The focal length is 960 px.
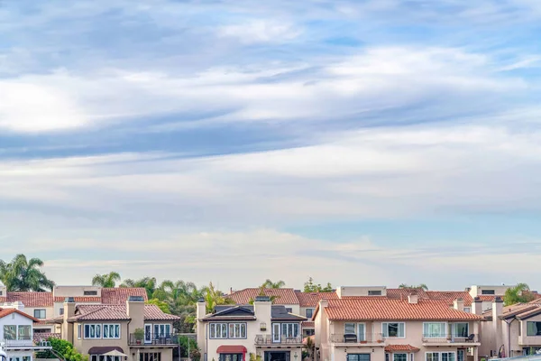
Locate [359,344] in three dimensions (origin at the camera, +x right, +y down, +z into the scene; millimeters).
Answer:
(7318, 13485, 78875)

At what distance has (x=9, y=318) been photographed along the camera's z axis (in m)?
74.3

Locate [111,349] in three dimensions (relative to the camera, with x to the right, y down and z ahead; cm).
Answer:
(-1289, 1370, 7756)

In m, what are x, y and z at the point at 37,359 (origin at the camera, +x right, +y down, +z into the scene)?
(-18.22, 13.99, 74.81)

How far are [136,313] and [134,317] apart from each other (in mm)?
336

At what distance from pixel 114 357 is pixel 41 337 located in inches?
246

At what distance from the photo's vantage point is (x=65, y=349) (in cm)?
7469

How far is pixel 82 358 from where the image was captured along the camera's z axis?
75.0m

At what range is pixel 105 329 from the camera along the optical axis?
78.4 metres

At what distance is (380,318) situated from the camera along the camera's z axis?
261 feet

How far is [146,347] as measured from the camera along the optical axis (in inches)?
3125

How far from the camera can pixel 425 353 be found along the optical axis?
262 feet

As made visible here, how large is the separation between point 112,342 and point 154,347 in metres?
3.50

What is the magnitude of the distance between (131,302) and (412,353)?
2374 centimetres

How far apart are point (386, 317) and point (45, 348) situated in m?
27.7

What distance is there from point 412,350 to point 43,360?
29.8 metres

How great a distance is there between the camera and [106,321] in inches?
3086

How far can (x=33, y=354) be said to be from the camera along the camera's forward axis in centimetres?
7456
